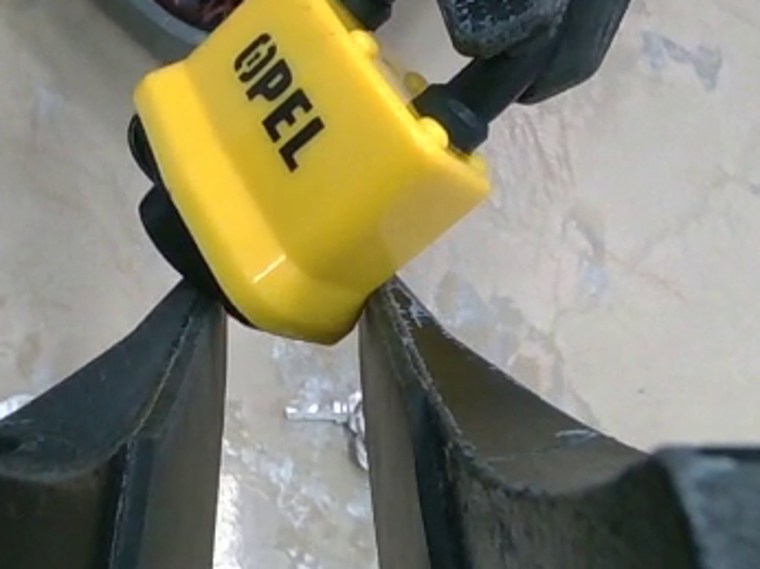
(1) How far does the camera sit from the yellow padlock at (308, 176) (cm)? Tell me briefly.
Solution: In this image, the depth of the yellow padlock at (308, 176) is roughly 11.7 cm.
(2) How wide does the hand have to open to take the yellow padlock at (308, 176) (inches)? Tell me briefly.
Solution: The breadth of the yellow padlock at (308, 176) is about 1.4 in.
